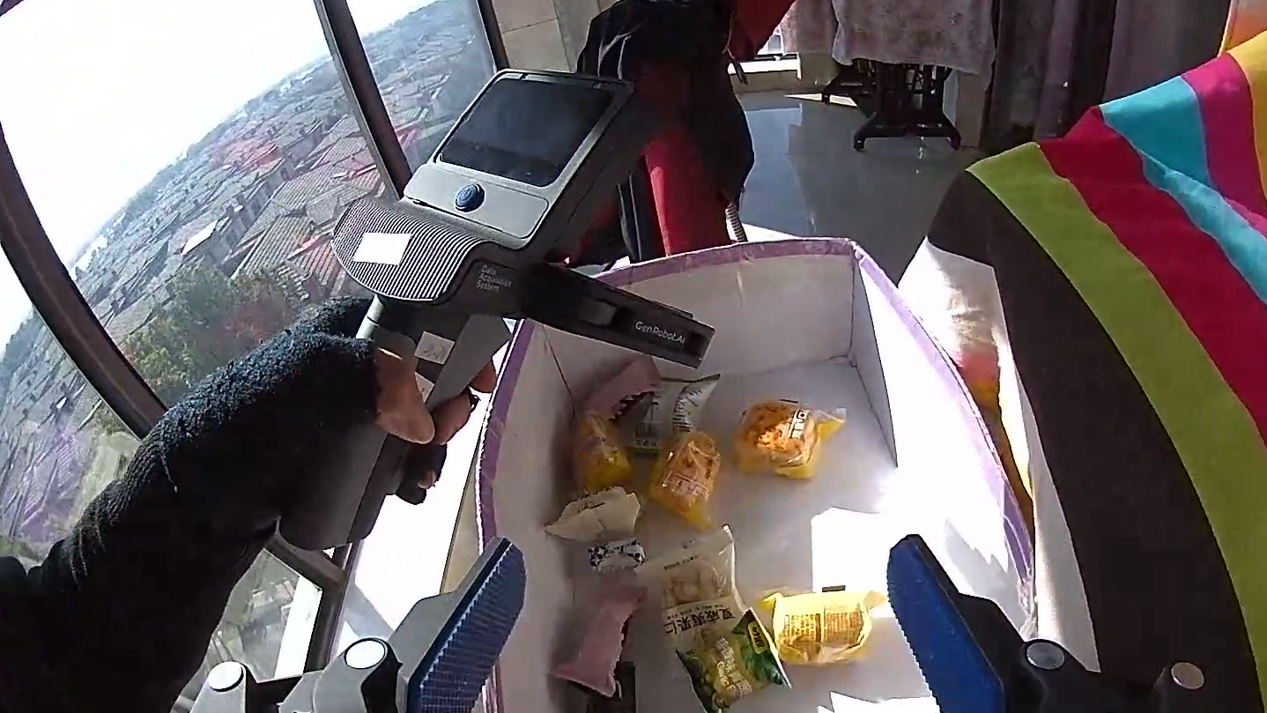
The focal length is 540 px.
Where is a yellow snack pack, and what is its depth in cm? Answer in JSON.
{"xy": [686, 467], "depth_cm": 36.9}
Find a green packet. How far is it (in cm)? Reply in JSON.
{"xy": [726, 665], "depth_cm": 29.2}
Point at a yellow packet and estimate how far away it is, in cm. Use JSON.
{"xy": [824, 626], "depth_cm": 28.3}
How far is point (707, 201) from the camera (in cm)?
60.0
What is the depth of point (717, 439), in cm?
41.4
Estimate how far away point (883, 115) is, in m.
1.64
